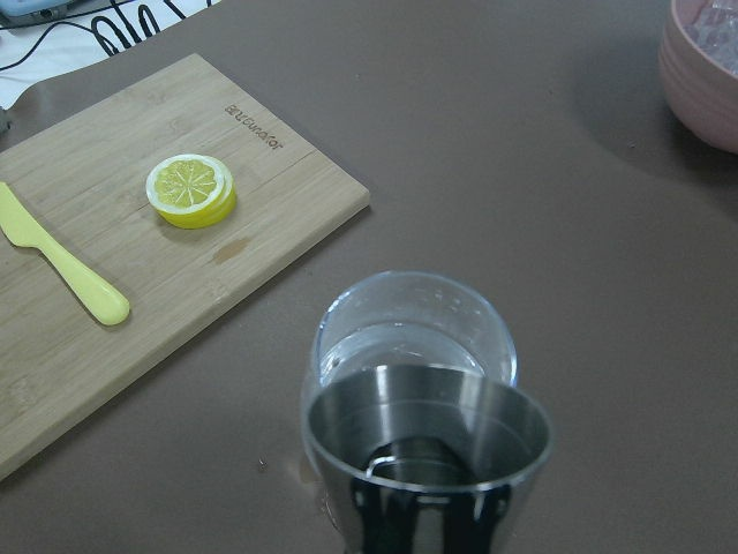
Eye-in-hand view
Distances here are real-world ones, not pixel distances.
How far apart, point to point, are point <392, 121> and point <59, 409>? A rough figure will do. Estimated: 14 in.
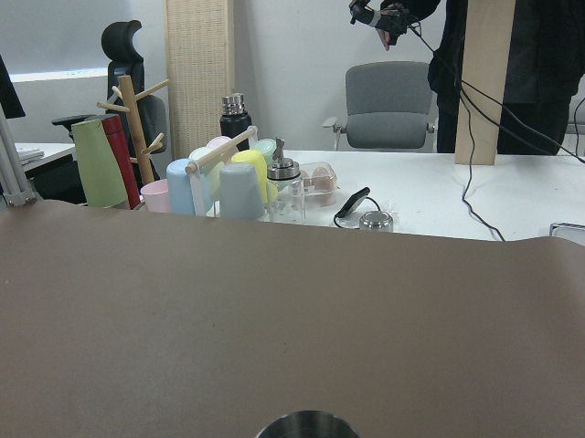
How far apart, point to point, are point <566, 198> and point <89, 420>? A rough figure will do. Estimated: 35 in.
